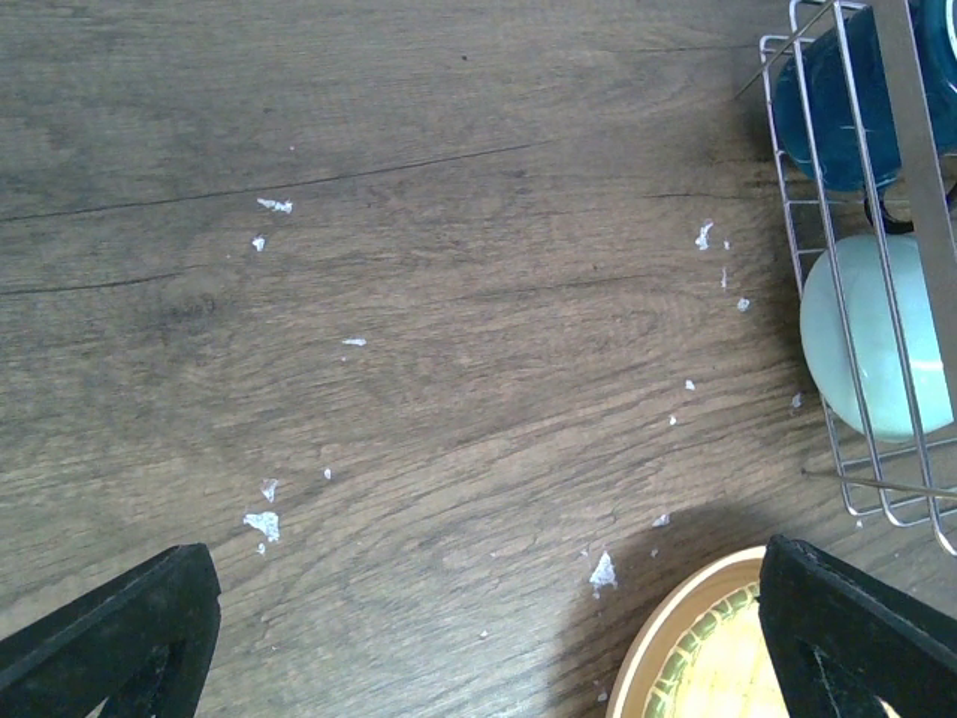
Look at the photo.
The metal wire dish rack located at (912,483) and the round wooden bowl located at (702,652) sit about 19.9 cm from each other.
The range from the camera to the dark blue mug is 25.8 cm.
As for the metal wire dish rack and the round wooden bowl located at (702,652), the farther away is the metal wire dish rack.
